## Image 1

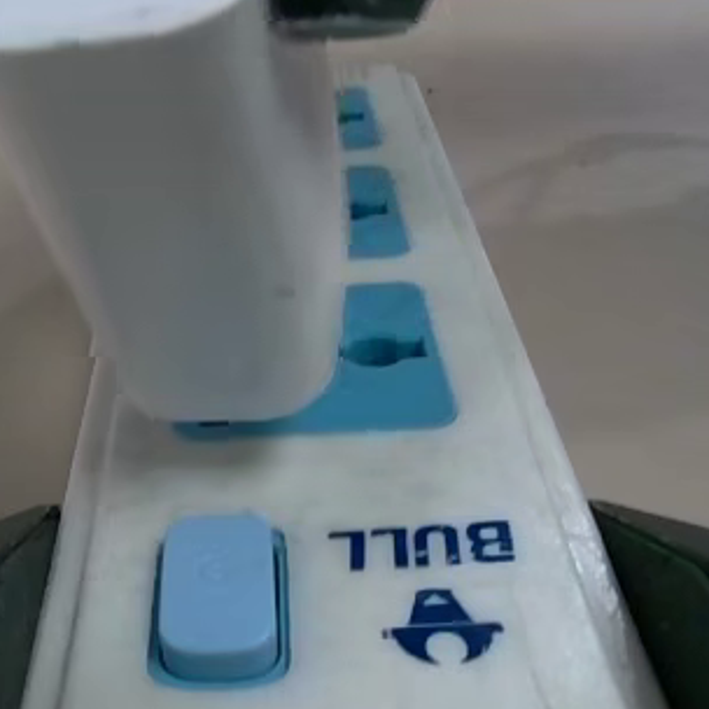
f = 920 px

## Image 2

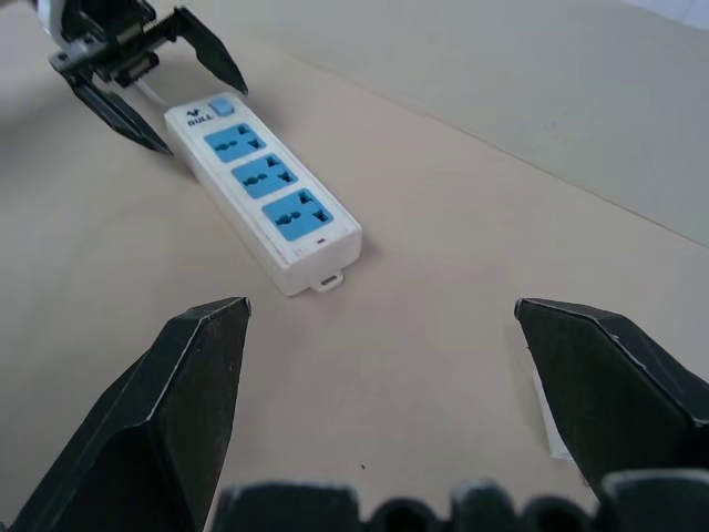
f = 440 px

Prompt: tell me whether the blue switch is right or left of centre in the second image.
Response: Left

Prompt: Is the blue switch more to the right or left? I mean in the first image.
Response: Left

